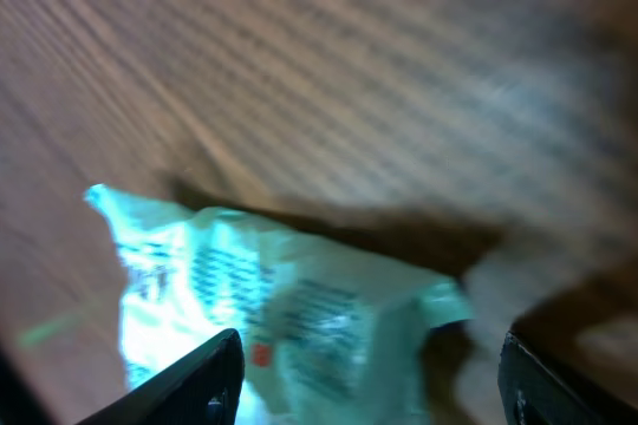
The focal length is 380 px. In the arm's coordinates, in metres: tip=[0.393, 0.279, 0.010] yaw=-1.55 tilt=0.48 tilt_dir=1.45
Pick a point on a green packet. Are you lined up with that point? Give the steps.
Green packet: at (332, 308)
Spot straight below the gripper: (369, 351)
Error right in the image ≈ -0.008 m
Error up in the image ≈ 0.012 m
Image right, in the arm's axes = (cos(yaw), sin(yaw)) = (cos(-1.55), sin(-1.55)) = (0.021, -1.000)
Image up, in the arm's axes = (-sin(yaw), cos(yaw)) = (1.000, 0.021)
Move = error right * image right + error up * image up = -0.008 * (0.021, -1.000) + 0.012 * (1.000, 0.021) = (0.012, 0.008) m
Goal = tip + move = (0.393, 0.279) + (0.012, 0.008) = (0.405, 0.287) m
Distance to move = sqrt(0.012^2 + 0.008^2) = 0.014 m
Lined up (within 0.02 m)? 0.014 < 0.02, so yes
